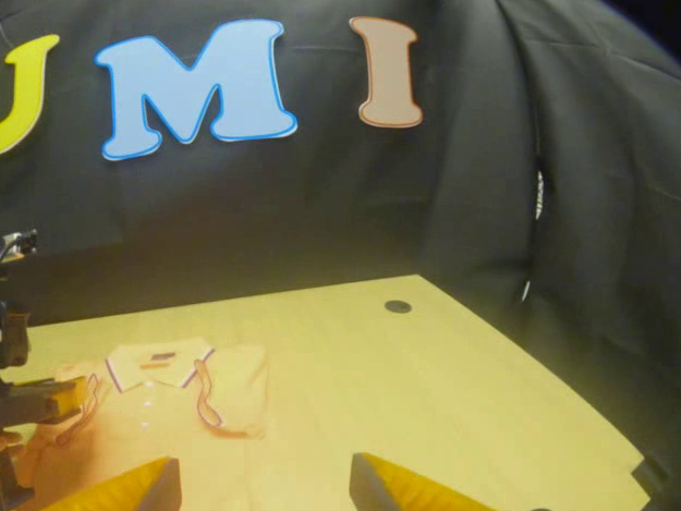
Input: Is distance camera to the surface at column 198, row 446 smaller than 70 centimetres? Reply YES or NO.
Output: YES
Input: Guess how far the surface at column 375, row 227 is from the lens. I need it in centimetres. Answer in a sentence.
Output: The surface at column 375, row 227 is at a depth of 76 centimetres.
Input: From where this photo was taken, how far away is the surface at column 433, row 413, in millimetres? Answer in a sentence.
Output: From the lens, the surface at column 433, row 413 is about 388 millimetres away.
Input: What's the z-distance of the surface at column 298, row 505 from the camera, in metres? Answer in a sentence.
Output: The surface at column 298, row 505 has a depth from the camera of 0.25 metres.
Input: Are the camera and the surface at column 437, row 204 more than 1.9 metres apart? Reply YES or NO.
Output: NO
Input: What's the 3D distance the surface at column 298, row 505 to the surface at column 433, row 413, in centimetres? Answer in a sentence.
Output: The surface at column 433, row 413 lies at a distance from the surface at column 298, row 505 of about 21 centimetres.
